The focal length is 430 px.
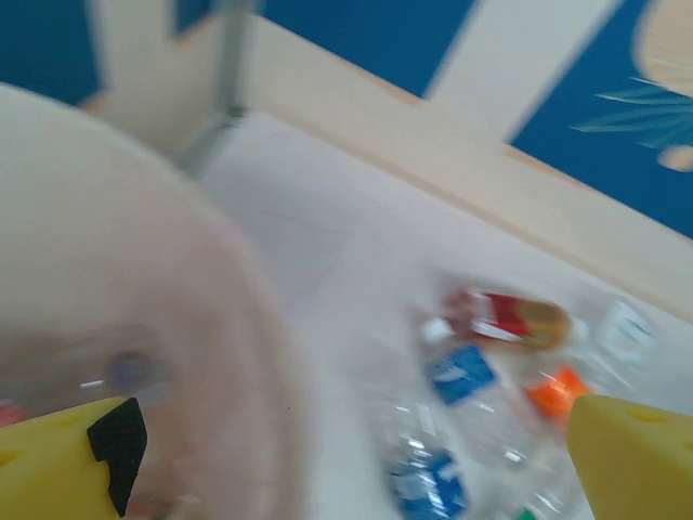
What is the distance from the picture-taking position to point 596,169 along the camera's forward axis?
0.56 metres

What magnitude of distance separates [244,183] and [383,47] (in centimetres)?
24.9

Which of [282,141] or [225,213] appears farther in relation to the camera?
[282,141]

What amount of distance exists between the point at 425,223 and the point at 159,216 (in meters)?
0.48

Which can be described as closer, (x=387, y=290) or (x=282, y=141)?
(x=387, y=290)

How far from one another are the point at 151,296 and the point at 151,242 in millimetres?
34

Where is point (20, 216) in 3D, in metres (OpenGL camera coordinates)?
(-0.155, 0.021, -0.200)

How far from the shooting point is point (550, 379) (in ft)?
1.53

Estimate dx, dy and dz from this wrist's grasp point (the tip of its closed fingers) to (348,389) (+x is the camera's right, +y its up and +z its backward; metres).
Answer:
(-0.001, -0.101, -0.352)

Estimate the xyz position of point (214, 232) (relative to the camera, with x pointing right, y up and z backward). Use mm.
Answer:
(-50, 10, -161)

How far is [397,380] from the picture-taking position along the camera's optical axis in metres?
0.47

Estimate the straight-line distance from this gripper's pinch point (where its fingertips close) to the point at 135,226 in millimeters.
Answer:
142

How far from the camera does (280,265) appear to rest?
0.50 meters

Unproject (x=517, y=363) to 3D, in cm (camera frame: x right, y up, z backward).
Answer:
(21.4, -13.1, -53.3)

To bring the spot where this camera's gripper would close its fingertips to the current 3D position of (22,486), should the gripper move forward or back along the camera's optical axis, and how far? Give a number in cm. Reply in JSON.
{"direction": "back", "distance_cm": 3.1}

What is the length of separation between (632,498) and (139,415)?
9.8 cm

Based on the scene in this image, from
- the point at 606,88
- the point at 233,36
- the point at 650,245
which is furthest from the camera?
the point at 650,245

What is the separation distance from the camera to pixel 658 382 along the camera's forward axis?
1.943ft

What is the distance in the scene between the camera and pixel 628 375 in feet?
1.68

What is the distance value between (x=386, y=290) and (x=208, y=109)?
378mm

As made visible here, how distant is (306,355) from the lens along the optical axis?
45.2 cm

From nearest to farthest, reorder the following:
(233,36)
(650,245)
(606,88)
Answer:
(606,88) < (233,36) < (650,245)

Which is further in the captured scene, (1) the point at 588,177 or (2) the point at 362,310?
(1) the point at 588,177

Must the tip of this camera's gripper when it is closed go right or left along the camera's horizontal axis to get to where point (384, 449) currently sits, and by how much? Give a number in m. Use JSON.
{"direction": "right", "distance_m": 0.036}

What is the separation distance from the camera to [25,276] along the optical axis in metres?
0.22

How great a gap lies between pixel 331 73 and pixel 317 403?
0.43 m

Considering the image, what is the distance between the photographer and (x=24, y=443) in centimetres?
7.1
